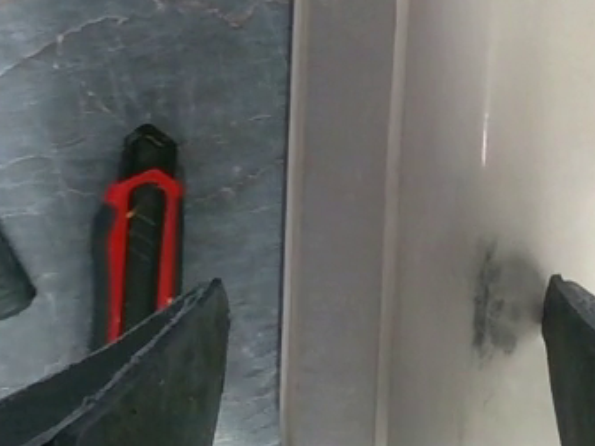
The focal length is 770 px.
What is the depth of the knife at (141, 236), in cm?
27.7
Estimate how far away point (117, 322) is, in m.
0.288
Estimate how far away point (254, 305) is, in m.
0.324
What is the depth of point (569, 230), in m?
0.168
